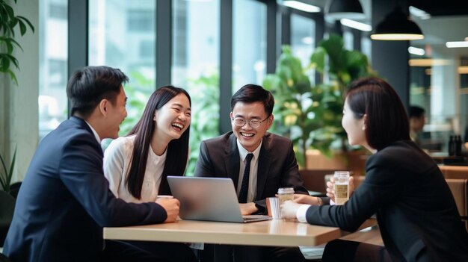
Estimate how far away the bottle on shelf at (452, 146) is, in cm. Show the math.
Edges: (452, 135), (452, 156)
Real span ≈ 23.0 cm
Apparent span = 156 − 135 = 21 px
Focal length ≈ 700 px
Distance = focal length × real span ÷ apparent span = 700 × 23.0 ÷ 21 = 766.7 cm
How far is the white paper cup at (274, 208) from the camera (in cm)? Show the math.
Edges: (272, 197), (274, 219)
Real span ≈ 10.4 cm
Apparent span = √((274 − 272)² + (219 − 197)²) = 22 px
Distance = focal length × real span ÷ apparent span = 700 × 10.4 ÷ 22 = 330.9 cm
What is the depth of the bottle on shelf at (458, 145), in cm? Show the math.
Edges: (458, 135), (458, 156)
Real span ≈ 23.2 cm
Apparent span = 156 − 135 = 21 px
Distance = focal length × real span ÷ apparent span = 700 × 23.2 ÷ 21 = 773.3 cm
